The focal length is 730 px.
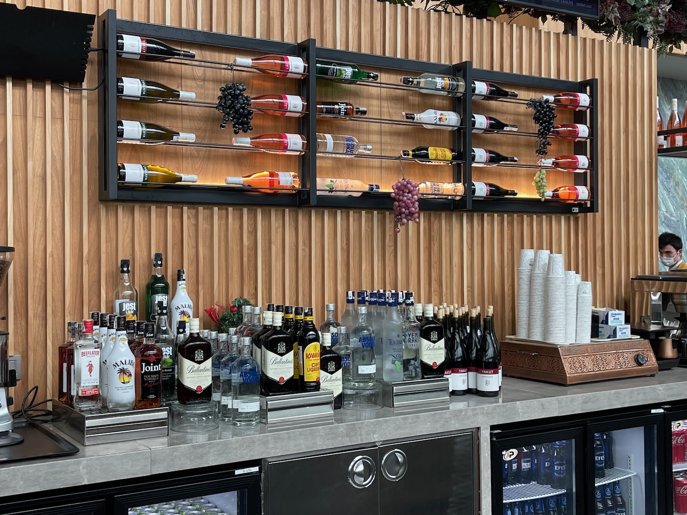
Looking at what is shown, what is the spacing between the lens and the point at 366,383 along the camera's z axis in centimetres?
287

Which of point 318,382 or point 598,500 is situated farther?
point 598,500

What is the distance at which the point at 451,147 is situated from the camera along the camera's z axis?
3.75m

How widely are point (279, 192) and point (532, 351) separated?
1.41m

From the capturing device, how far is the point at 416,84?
3.54 metres

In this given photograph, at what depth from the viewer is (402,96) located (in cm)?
362

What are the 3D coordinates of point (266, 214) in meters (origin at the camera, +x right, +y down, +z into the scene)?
(-0.34, -0.19, 3.26)

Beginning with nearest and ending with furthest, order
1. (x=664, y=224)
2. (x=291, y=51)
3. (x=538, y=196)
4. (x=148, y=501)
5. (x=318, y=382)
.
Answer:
(x=148, y=501) < (x=318, y=382) < (x=291, y=51) < (x=538, y=196) < (x=664, y=224)

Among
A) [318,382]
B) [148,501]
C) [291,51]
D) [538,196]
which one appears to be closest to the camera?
[148,501]

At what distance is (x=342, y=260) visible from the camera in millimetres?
3449

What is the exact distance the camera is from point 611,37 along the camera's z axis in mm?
4645

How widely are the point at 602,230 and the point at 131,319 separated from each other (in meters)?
2.85

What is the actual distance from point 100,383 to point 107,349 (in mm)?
137

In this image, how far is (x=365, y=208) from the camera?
3.44m

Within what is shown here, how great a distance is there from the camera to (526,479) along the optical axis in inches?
126

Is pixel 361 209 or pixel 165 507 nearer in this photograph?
pixel 165 507

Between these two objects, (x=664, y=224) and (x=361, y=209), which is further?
(x=664, y=224)

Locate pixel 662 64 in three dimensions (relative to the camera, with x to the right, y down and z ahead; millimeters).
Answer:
(2432, -1476, 5594)

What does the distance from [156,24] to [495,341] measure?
6.36 feet

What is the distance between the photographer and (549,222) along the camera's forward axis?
4.09 meters

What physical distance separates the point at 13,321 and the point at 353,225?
5.03ft

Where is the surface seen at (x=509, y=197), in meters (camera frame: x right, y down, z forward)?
(0.86, -0.31, 3.79)

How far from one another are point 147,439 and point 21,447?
37 cm
